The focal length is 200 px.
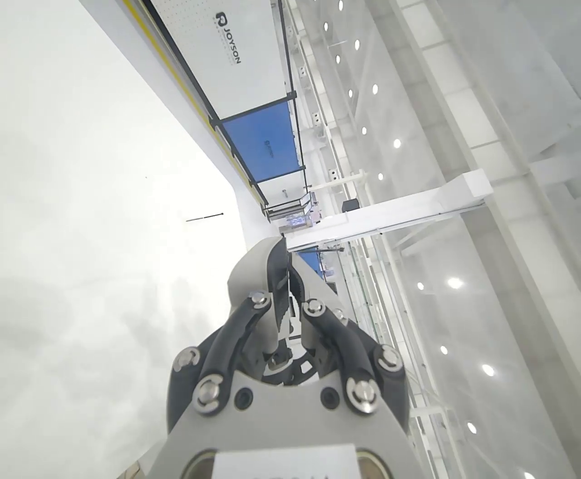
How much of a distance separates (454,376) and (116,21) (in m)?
5.758

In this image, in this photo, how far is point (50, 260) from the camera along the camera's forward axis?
179 mm

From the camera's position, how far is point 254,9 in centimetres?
132.6

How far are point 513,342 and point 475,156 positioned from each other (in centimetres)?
253.6

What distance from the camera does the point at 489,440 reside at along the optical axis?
310.4 centimetres

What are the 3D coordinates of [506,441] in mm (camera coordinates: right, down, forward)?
(3173, 2787, 2862)

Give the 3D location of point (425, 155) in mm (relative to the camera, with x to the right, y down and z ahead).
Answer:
(2337, -1518, 3375)

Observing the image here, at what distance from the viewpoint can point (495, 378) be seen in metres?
2.913

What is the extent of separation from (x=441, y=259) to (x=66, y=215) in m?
4.378

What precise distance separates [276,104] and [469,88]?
3.060 metres

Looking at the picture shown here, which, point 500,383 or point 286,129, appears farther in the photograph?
point 500,383

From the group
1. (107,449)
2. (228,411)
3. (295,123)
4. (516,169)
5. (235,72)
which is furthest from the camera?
(516,169)

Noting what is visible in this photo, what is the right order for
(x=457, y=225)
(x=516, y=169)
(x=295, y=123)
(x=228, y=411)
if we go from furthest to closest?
(x=457, y=225) > (x=516, y=169) > (x=295, y=123) > (x=228, y=411)

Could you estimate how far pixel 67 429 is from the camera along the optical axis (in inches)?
6.42

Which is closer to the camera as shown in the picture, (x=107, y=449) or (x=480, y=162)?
(x=107, y=449)

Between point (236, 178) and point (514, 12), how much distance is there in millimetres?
3825

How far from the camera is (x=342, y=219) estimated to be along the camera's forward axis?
3.224 meters

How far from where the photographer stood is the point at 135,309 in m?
0.249

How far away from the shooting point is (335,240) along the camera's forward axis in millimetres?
3436

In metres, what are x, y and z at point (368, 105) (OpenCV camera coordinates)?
(1.745, -2.950, 4.233)

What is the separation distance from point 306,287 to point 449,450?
19.267 feet

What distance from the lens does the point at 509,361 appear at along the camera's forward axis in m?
2.717
